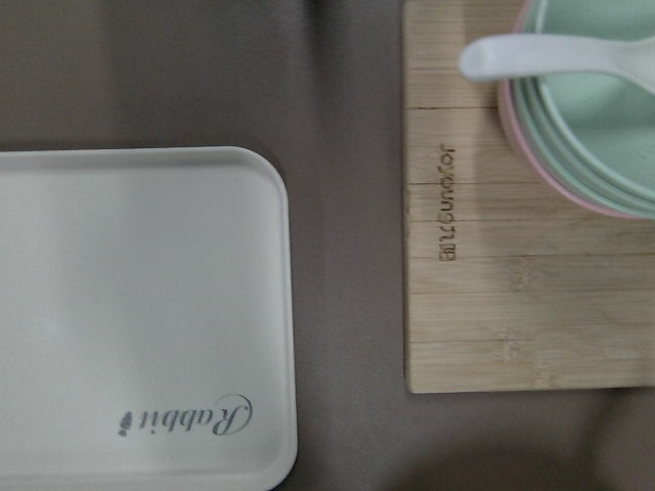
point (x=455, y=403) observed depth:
31.6 cm.
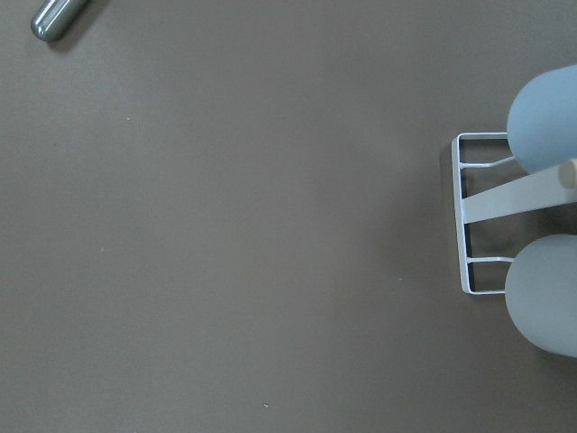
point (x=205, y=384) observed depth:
34.8 cm.
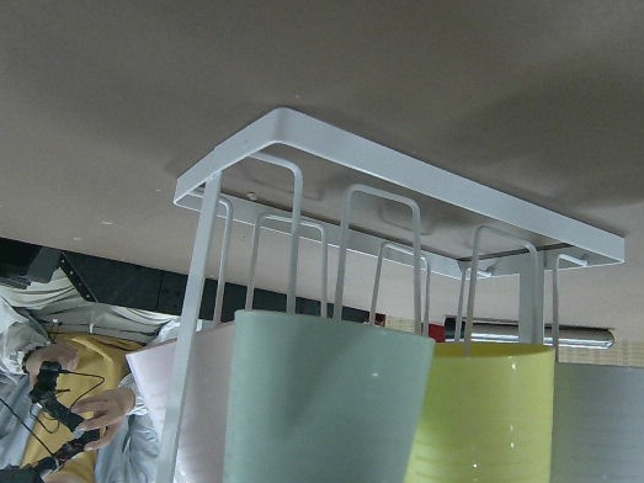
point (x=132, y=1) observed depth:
16.8 cm.
